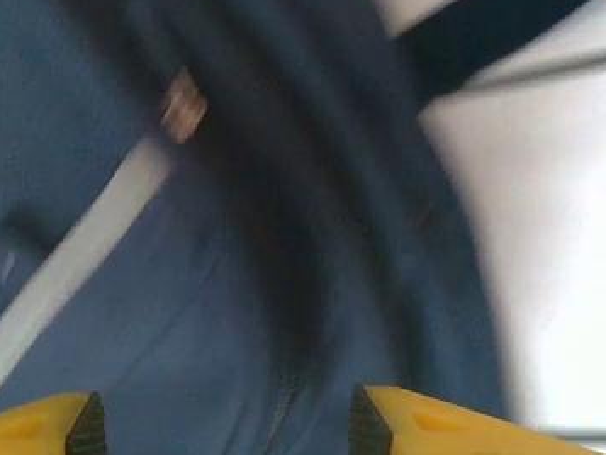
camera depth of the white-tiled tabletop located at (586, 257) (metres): 0.19
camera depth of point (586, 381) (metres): 0.19
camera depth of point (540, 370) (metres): 0.20
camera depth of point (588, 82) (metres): 0.19
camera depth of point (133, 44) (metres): 0.15
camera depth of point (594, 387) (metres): 0.19
